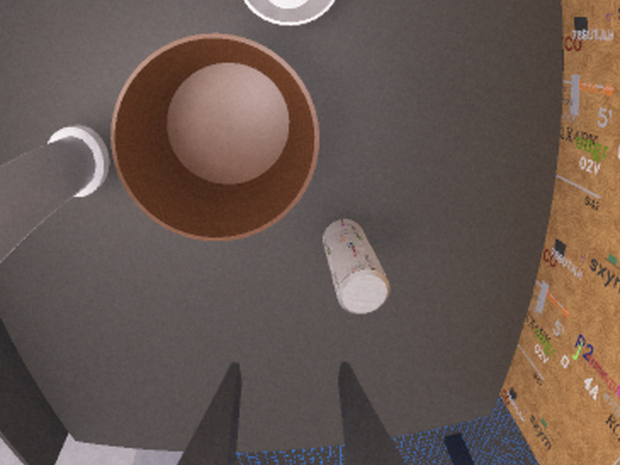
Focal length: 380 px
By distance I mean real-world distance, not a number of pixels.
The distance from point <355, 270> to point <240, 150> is 8in.
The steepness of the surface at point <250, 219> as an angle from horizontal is 81°.
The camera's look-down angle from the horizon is 65°.
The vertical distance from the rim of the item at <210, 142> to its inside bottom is 4in.
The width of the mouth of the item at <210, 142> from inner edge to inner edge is 7in.
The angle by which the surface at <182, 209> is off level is 81°.
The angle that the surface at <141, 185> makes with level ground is 82°.
